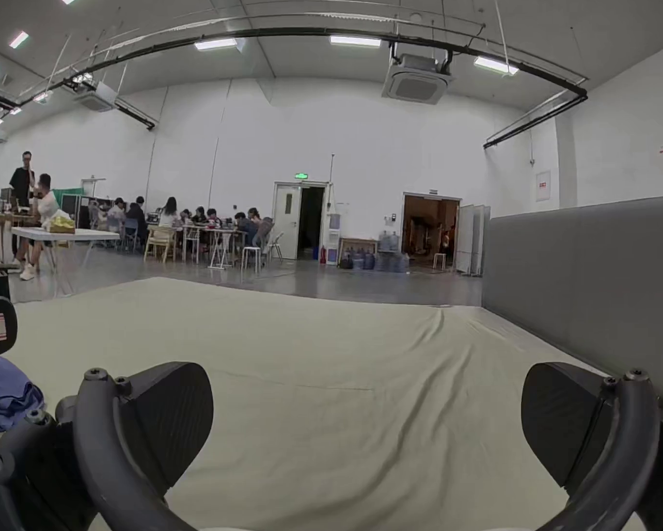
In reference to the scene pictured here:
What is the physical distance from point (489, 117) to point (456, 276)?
501.3 cm

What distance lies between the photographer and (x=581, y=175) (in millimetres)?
5150

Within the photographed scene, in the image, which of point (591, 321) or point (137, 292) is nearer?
point (591, 321)

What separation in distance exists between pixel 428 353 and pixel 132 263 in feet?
17.413

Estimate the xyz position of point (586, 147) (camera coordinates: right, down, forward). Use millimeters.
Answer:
(6923, -3038, 4797)

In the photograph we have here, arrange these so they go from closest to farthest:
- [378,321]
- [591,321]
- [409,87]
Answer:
1. [591,321]
2. [378,321]
3. [409,87]

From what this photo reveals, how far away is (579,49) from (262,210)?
29.055 ft

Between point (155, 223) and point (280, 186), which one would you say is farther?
point (280, 186)

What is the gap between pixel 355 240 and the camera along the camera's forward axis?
22.434 ft

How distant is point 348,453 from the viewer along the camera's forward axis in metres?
0.397

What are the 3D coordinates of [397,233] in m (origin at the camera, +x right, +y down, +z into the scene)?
(1.741, -0.833, 7.081)

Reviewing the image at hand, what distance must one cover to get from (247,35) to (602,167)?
8392mm

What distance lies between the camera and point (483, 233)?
5979mm

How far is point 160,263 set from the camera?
185.13 inches

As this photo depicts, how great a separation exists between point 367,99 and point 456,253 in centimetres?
502.1

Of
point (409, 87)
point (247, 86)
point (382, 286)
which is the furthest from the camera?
point (247, 86)

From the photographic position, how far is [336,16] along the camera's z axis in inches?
114.03

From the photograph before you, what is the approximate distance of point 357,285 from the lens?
4.717 m

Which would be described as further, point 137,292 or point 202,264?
point 202,264

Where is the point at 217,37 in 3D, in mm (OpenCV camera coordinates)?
(-1931, -3424, 3076)

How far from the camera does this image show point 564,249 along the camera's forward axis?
28.41 inches

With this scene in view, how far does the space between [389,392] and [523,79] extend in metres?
8.185

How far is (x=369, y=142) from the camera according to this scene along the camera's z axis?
6.906m
